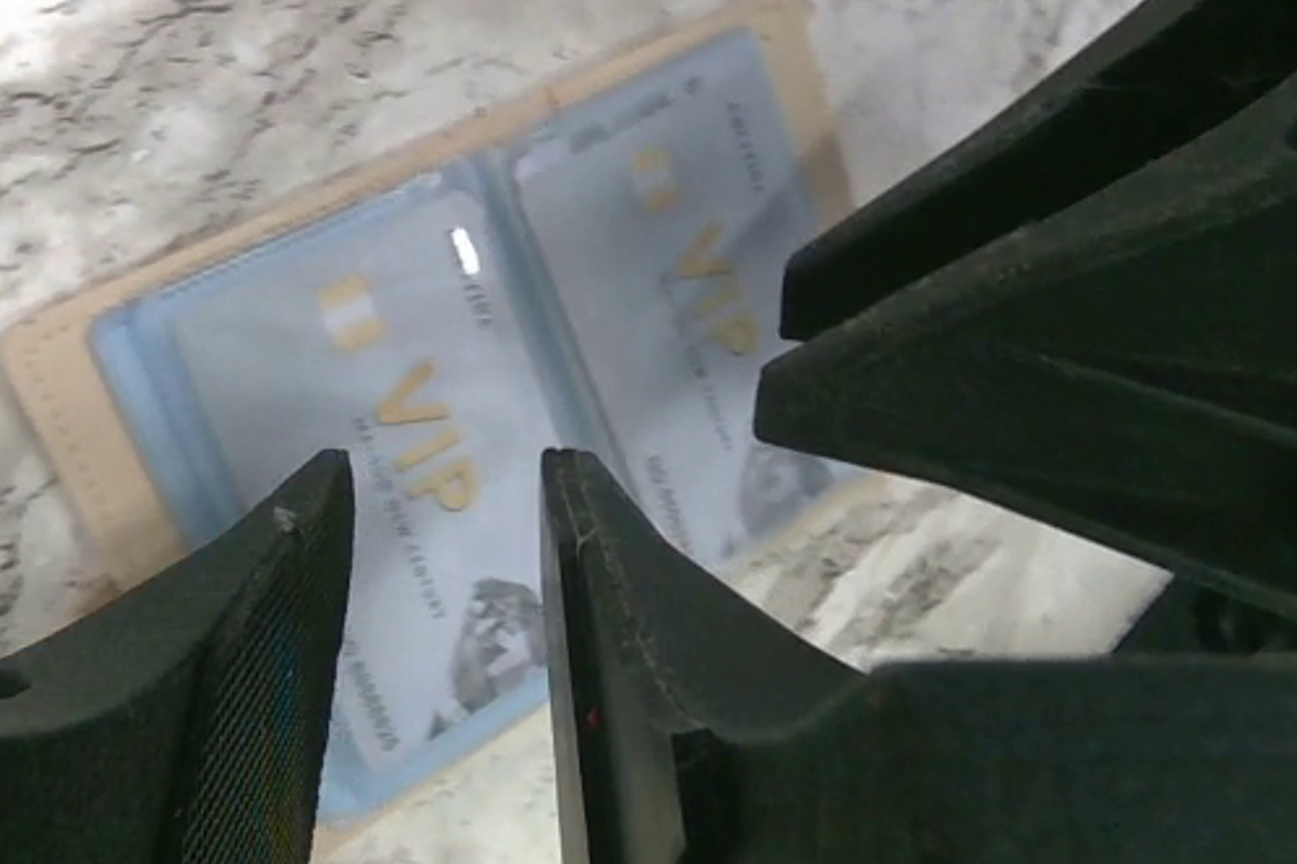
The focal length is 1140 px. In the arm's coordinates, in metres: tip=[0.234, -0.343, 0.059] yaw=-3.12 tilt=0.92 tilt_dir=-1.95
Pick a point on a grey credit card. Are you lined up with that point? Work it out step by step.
Grey credit card: at (356, 351)
Going straight down, the gripper lands at: (327, 429)
Error right in the picture ≈ 0.004 m
Error up in the picture ≈ 0.014 m
Picture right, in the arm's axes = (cos(yaw), sin(yaw)) = (cos(-3.12), sin(-3.12)) = (-1.000, -0.022)
Picture up, in the arm's axes = (-sin(yaw), cos(yaw)) = (0.022, -1.000)
Move = error right * picture right + error up * picture up = 0.004 * (-1.000, -0.022) + 0.014 * (0.022, -1.000) = (-0.004, -0.014) m
Goal = tip + move = (0.234, -0.343) + (-0.004, -0.014) = (0.230, -0.357) m
Distance to move = sqrt((-0.004)^2 + (-0.014)^2) = 0.015 m
Lined up (within 0.02 m)? 0.015 < 0.02, so yes
